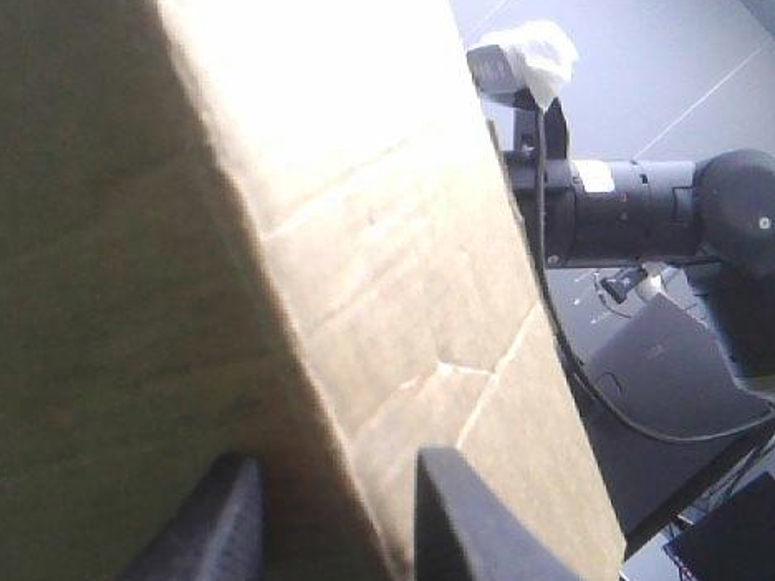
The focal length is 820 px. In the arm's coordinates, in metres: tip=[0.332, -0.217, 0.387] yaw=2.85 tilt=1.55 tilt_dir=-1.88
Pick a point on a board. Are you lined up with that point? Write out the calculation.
Board: at (58, 268)
Spot straight below the gripper: (342, 507)
Gap right in the image ≈ -0.052 m
Gap up in the image ≈ 0.006 m
Image right, in the arm's axes = (cos(yaw), sin(yaw)) = (cos(2.85), sin(2.85)) = (-0.958, 0.287)
Image up, in the arm's axes = (-sin(yaw), cos(yaw)) = (-0.287, -0.958)
Move = gap right · image right + gap up · image up = -0.052 · (-0.958, 0.287) + 0.006 · (-0.287, -0.958) = (0.048, -0.021) m
Goal = tip + move = (0.332, -0.217) + (0.048, -0.021) = (0.380, -0.238) m
Length of the move = √(0.048² + (-0.021)²) = 0.052 m
Lined up (within 0.02 m)? 0.052 ≥ 0.02, so no
